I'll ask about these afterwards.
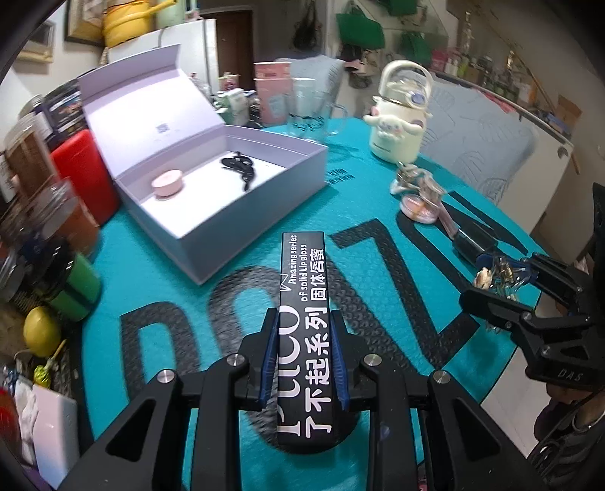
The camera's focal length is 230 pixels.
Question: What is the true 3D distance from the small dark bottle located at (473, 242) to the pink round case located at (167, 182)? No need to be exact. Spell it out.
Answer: Sixteen inches

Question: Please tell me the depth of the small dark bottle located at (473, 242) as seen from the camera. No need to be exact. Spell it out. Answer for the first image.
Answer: Eight inches

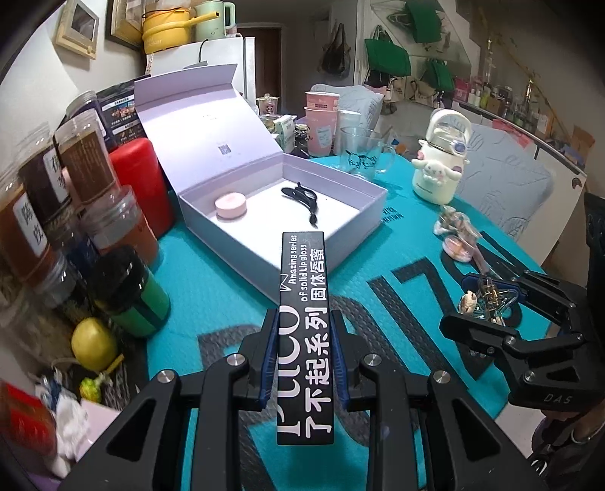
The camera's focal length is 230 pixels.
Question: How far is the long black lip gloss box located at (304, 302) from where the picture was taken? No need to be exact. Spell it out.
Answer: Four inches

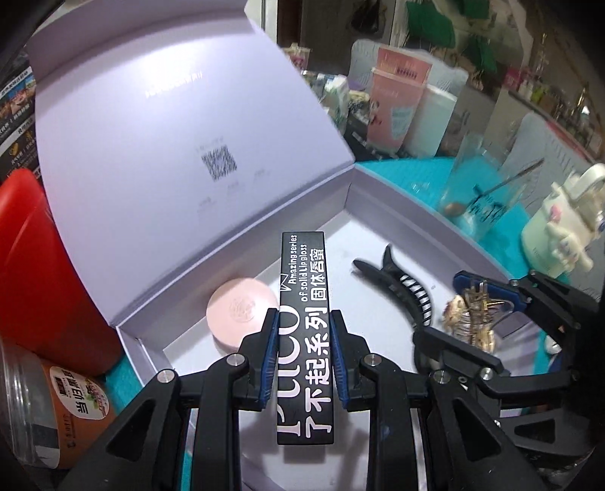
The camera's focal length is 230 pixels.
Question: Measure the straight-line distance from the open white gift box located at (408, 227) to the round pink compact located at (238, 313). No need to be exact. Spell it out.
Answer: Six inches

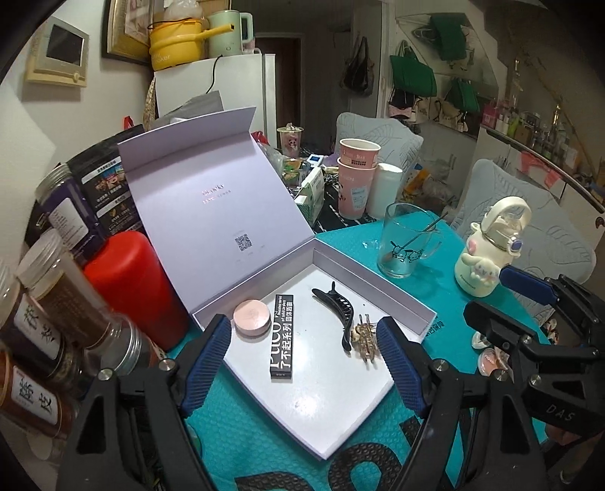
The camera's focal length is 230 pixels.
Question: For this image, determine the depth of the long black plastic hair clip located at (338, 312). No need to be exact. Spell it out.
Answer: Thirteen inches

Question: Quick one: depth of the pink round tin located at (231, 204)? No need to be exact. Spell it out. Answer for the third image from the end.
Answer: Thirteen inches

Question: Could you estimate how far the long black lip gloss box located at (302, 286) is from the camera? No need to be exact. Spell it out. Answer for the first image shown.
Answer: Five inches

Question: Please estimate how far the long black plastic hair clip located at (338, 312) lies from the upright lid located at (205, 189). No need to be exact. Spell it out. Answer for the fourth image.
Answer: Ten inches

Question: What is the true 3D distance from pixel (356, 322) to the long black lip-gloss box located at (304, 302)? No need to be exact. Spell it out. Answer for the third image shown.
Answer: Three inches

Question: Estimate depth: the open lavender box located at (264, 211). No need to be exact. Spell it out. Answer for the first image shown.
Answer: Nine inches

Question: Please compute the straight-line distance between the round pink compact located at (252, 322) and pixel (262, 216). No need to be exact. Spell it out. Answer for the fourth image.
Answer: Six inches

